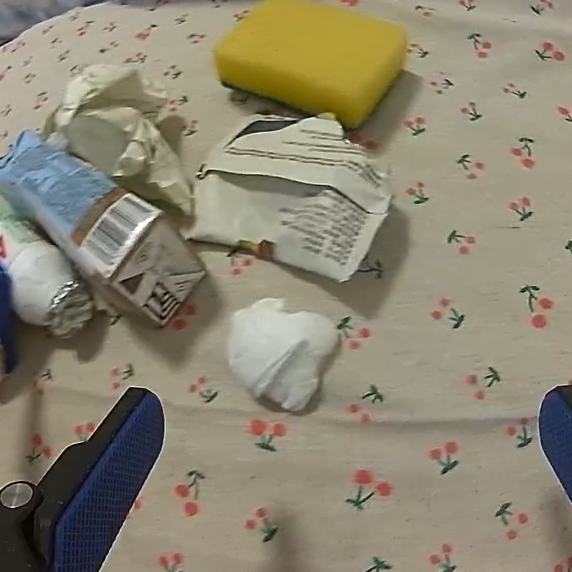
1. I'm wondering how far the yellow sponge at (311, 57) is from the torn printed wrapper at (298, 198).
7.4 centimeters.
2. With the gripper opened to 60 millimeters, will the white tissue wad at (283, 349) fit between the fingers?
Yes.
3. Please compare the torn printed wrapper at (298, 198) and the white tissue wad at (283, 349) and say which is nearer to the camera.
The white tissue wad.
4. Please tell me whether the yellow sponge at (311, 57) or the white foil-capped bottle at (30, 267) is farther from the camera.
The yellow sponge.
